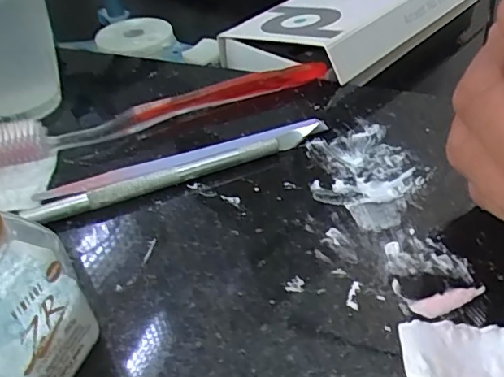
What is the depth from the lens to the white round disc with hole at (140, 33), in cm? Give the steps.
Edge pixels: (94, 41), (173, 32)
Physical size across the line of sight ≈ 5.7 cm
Size in the image = √((173 − 94)² + (41 − 32)²) = 80 px
Focal length ≈ 510 px
Distance = focal length × physical size ÷ size in the image = 510 × 5.7 ÷ 80 = 36.3 cm
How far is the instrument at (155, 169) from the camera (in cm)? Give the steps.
Edge pixels: (21, 216), (322, 123)
Physical size across the line of sight ≈ 14.2 cm
Size in the image = √((322 − 21)² + (216 − 123)²) = 315 px
Distance = focal length × physical size ÷ size in the image = 510 × 14.2 ÷ 315 = 23.0 cm
